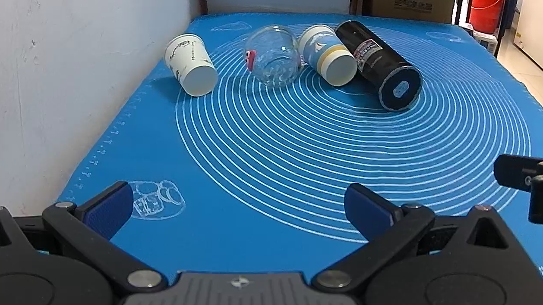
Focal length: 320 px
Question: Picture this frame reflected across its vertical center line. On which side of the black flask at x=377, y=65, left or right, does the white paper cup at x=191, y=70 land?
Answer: right

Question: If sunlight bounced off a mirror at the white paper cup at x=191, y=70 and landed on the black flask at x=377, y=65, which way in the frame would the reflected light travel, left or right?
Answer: right

